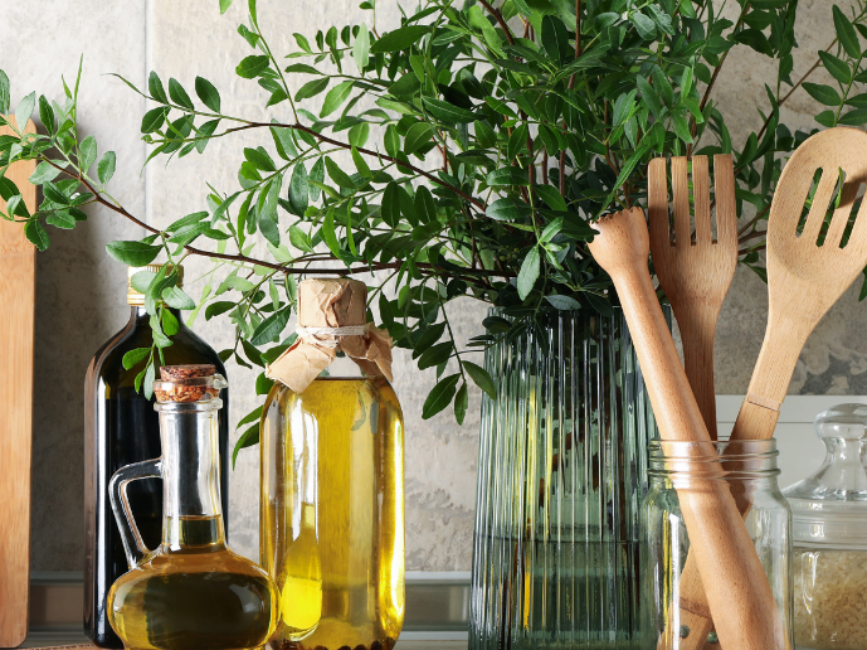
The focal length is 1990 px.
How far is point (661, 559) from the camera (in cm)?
103.7
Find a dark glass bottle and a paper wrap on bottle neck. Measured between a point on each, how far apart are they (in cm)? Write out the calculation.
Dark glass bottle: pixel (130, 446), depth ~ 113.7 cm
Paper wrap on bottle neck: pixel (330, 333), depth ~ 104.3 cm
Gap across the image ~ 13.4 cm
Depth gap = 113.7 - 104.3 = 9.4 cm
Distance = sqrt(gap across the image**2 + depth gap**2) = sqrt(13.4**2 + 9.4**2) = 16.4 cm
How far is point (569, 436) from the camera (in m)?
1.08
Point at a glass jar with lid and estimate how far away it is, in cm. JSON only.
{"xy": [862, 552], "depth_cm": 111.0}
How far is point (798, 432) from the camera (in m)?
1.22
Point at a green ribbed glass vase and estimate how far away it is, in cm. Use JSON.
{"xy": [563, 501], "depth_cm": 107.6}
